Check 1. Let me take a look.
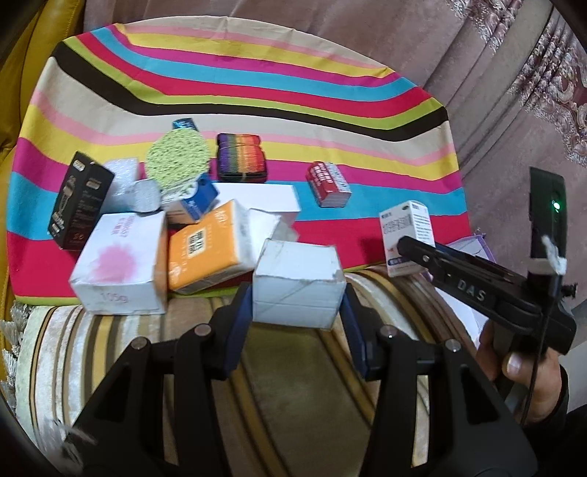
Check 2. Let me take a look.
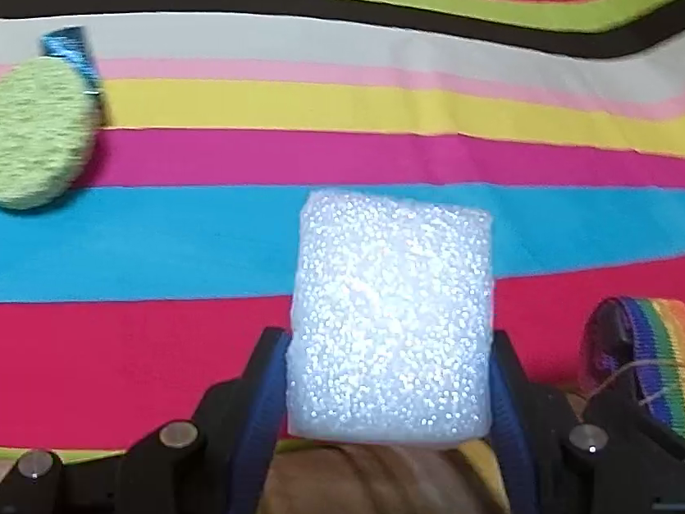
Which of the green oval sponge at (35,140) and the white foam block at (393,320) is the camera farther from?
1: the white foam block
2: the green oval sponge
2
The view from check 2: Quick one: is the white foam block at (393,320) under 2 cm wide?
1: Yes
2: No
2
